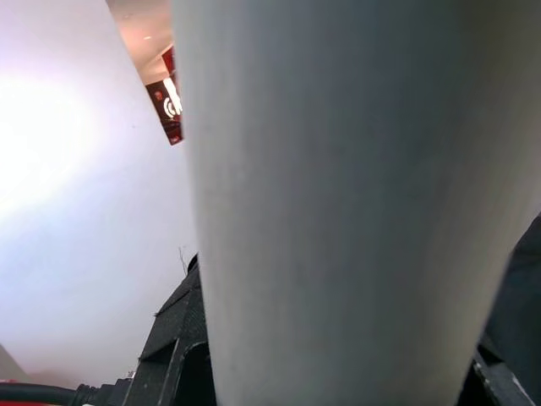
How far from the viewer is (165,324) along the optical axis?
6.9 centimetres

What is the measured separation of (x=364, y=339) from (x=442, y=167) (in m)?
0.029

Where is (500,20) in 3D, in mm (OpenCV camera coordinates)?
(27, -21, 40)

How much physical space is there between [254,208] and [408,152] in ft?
0.071

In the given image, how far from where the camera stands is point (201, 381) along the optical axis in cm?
6.3

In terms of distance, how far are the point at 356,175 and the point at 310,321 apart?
25 mm

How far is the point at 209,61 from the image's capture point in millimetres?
47

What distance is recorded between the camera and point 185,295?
0.074 metres

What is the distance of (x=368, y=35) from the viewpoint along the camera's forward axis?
0.131ft

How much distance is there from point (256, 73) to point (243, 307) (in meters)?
0.036

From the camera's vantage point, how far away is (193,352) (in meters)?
0.061

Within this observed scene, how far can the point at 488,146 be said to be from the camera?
45 millimetres

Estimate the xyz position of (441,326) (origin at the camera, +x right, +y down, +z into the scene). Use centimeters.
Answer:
(2.7, 2.0, 5.5)

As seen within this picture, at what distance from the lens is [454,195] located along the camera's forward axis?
4.5cm

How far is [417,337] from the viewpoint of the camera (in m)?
0.054

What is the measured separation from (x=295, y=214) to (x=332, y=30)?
0.91 inches

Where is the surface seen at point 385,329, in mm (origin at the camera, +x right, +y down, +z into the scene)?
(17, 20, 53)

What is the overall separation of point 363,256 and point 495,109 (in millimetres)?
25
